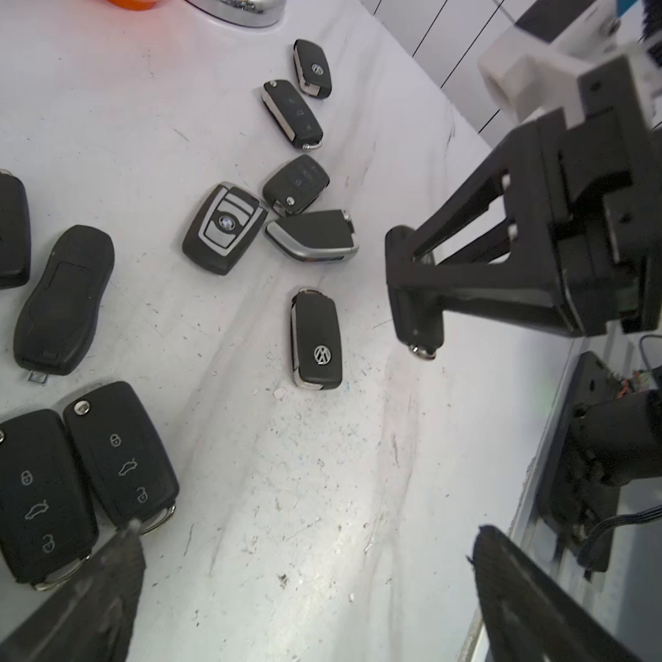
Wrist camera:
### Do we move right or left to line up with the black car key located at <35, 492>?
left

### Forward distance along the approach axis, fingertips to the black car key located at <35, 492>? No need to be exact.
5 centimetres

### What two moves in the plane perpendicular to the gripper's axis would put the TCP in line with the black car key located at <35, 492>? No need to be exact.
left by 11 centimetres, down by 4 centimetres

